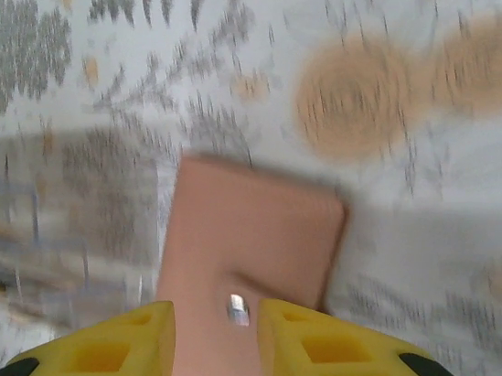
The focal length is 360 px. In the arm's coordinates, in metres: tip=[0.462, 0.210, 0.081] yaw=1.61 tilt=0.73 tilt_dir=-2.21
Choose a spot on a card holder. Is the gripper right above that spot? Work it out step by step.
Card holder: pixel (255, 236)
Going straight down, the gripper lands at: (290, 274)
Offset right in the picture: about -0.013 m
Offset up in the picture: about 0.014 m
Picture right, in the arm's axes = (cos(yaw), sin(yaw)) = (cos(1.61), sin(1.61)) = (-0.039, 0.999)
Picture up, in the arm's axes = (-sin(yaw), cos(yaw)) = (-0.999, -0.039)
Move = offset right * picture right + offset up * picture up = -0.013 * (-0.039, 0.999) + 0.014 * (-0.999, -0.039) = (-0.013, -0.014) m
New position = tip + move = (0.462, 0.210) + (-0.013, -0.014) = (0.449, 0.196) m
Length of the move = sqrt((-0.013)^2 + (-0.014)^2) = 0.019 m
Lined up (within 0.02 m)? 0.019 < 0.02, so yes
